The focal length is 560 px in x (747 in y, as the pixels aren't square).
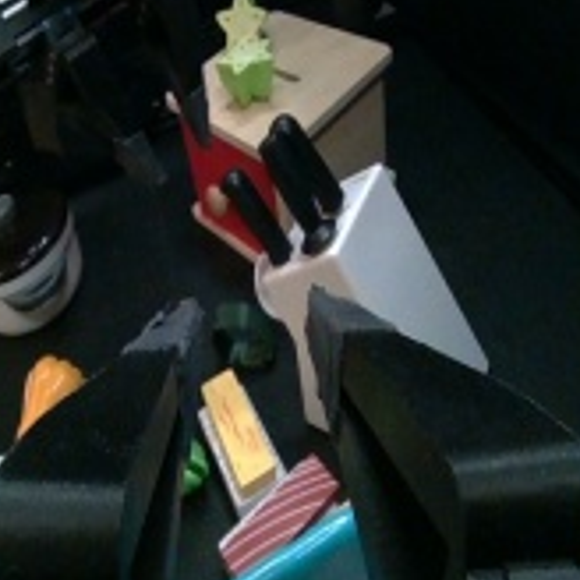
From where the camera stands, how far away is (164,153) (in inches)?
25.16

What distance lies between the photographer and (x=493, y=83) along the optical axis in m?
0.581

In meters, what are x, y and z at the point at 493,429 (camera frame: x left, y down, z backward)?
(-0.030, 0.015, -0.087)

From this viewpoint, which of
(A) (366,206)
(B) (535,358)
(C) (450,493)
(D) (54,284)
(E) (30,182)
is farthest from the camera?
(E) (30,182)

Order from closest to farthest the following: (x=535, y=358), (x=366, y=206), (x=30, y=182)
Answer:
(x=366, y=206) → (x=535, y=358) → (x=30, y=182)

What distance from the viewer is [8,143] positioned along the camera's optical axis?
2.224ft

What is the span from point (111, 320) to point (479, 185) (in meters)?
0.343

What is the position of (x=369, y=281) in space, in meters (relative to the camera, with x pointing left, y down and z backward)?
(-0.044, -0.004, -0.317)

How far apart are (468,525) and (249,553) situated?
26.4 centimetres

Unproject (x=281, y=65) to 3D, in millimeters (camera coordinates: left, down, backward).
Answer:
(8, -147, -479)

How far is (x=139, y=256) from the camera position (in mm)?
528

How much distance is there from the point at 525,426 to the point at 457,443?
11 millimetres

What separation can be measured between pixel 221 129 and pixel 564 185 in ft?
0.967

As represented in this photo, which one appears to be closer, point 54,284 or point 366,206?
point 366,206

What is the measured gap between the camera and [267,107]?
0.443m

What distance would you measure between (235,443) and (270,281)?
0.087m

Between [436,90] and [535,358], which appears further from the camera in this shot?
[436,90]

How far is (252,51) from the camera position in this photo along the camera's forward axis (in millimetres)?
438

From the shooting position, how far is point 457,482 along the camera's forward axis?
80 millimetres

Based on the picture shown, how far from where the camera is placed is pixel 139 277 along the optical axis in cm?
51.1

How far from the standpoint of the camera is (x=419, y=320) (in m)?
0.339

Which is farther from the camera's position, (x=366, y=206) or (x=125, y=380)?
(x=366, y=206)

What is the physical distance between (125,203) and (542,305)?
0.406 metres
